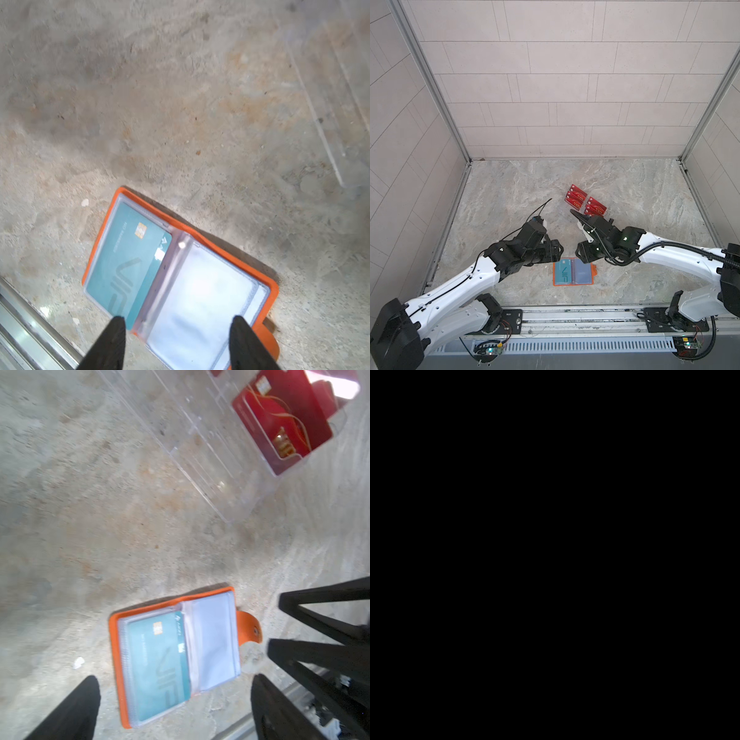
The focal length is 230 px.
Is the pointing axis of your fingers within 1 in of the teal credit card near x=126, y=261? No
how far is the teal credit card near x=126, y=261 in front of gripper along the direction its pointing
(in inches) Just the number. 3.5
